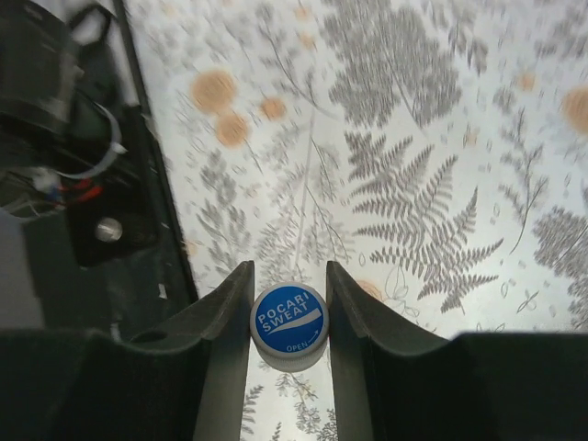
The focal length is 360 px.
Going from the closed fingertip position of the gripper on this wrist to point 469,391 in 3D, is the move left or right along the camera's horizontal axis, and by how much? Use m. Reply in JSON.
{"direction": "right", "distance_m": 0.019}

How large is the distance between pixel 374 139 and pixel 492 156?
0.093m

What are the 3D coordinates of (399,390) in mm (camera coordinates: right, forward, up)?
(15, 53, -24)

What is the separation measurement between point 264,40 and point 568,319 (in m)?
0.324

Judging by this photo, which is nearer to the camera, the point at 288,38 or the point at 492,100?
the point at 492,100

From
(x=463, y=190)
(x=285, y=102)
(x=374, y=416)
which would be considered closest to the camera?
(x=374, y=416)

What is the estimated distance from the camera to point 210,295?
0.106 metres

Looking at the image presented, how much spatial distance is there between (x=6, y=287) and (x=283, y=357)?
0.292 meters

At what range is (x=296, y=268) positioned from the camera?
0.911ft

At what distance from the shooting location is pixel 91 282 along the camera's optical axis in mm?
289

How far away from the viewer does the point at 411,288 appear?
268mm

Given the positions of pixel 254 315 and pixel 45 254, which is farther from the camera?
pixel 45 254

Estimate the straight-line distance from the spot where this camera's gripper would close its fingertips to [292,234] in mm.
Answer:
133

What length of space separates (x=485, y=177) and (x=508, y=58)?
4.12 inches

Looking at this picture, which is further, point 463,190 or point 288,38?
point 288,38

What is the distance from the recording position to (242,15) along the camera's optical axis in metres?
0.319

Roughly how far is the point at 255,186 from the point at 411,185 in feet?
0.402

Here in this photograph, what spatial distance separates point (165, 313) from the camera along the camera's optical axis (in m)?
0.282

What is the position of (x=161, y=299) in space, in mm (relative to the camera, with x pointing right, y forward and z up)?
(-105, 284, -59)

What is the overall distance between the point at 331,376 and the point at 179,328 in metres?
0.209

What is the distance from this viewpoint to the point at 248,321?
12.3 centimetres

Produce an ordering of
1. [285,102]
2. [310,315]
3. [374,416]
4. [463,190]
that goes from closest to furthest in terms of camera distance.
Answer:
1. [374,416]
2. [310,315]
3. [463,190]
4. [285,102]

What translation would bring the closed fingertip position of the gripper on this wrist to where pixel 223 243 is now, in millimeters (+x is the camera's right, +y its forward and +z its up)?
(-54, 136, 5)

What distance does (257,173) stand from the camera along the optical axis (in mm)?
293

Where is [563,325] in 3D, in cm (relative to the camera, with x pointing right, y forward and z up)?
(19.3, 25.6, -7.2)

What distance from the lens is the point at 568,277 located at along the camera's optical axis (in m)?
0.261

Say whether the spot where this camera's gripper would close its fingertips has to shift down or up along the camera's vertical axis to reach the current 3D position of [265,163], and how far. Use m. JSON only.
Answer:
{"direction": "up", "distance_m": 0.069}
